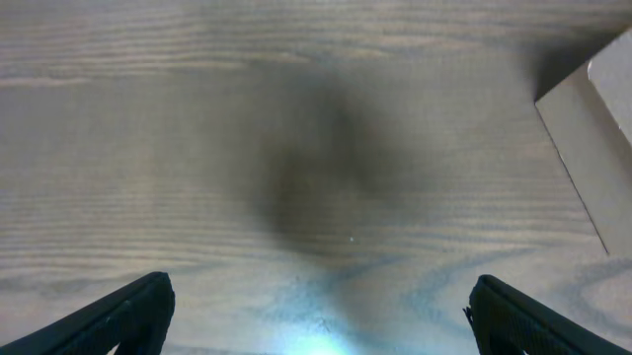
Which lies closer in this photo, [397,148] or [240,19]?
[397,148]

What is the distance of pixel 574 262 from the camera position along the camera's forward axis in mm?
243

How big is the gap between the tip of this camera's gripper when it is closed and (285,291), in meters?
0.17

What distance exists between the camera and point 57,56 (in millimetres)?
329

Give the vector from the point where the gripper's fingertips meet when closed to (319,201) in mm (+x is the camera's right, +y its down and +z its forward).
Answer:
(2, -14, 176)

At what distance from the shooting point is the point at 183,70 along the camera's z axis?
0.31 metres

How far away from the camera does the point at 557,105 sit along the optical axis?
0.25 metres

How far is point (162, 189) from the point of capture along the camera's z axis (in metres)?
0.28

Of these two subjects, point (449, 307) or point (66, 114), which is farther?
point (66, 114)

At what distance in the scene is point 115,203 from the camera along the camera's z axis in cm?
28.5

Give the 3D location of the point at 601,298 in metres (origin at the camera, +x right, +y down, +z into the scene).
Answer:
(0.211, 0.090, 0.236)

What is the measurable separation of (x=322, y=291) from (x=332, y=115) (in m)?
0.15

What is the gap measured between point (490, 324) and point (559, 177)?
0.769ft

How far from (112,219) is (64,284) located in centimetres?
6.5

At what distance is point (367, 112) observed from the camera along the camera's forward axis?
0.939 ft

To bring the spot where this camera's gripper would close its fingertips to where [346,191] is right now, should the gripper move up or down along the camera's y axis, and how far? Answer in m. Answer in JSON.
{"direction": "up", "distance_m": 0.022}

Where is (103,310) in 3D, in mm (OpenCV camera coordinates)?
(-47, 29, 69)

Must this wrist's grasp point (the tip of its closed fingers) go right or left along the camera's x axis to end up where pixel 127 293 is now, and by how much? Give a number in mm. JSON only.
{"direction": "left", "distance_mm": 45}

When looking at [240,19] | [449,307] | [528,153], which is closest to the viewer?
[449,307]

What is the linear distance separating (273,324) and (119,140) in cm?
21.9

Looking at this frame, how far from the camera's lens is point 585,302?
23.6 centimetres

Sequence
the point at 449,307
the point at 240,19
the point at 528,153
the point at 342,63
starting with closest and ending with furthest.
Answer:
1. the point at 449,307
2. the point at 528,153
3. the point at 342,63
4. the point at 240,19

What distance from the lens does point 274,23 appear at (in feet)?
1.04

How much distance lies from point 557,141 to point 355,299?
0.686 feet

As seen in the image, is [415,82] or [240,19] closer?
[415,82]

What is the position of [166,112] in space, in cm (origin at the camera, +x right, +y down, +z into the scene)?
(-14.4, -6.2, 30.3)

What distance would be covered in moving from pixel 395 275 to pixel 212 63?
257mm
